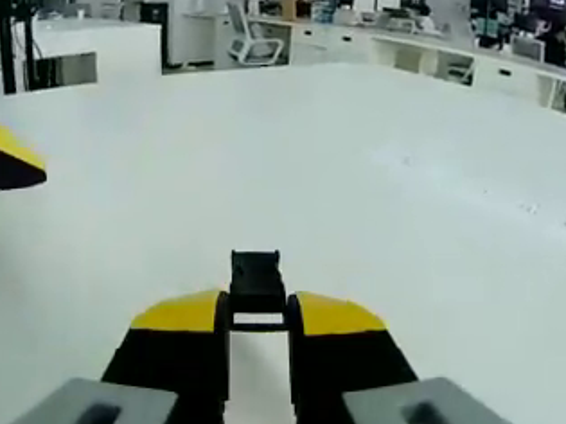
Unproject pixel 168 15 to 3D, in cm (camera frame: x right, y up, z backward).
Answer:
(-147.2, 246.9, -420.4)

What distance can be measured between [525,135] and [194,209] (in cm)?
46.8

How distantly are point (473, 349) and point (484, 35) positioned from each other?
17.938ft

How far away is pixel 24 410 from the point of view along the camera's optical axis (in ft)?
0.350

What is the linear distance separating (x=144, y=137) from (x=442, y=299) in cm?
30.5

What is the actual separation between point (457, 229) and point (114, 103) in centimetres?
43.8

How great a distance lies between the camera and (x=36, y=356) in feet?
0.428

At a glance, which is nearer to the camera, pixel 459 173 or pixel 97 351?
pixel 97 351

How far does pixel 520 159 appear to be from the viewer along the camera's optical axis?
1.239 ft

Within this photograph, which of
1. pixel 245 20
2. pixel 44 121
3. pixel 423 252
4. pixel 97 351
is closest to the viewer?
pixel 97 351

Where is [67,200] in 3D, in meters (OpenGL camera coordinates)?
(-0.153, 0.002, -0.242)

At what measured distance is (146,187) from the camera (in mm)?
271

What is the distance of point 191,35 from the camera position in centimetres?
430.2

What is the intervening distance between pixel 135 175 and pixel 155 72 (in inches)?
74.65

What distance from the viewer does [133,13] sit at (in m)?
4.758

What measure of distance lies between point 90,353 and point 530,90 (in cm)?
232.8

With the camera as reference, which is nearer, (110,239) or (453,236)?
(110,239)

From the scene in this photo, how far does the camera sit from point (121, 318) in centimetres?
16.1

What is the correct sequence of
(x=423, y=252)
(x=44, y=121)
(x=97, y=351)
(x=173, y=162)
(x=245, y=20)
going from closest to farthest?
(x=97, y=351), (x=423, y=252), (x=173, y=162), (x=44, y=121), (x=245, y=20)

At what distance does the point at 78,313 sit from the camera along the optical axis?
0.518ft

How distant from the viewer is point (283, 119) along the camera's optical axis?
1.455 ft

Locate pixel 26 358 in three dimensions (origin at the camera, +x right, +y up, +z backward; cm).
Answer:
(-10.6, -7.0, -12.8)

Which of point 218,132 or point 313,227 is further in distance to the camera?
point 218,132
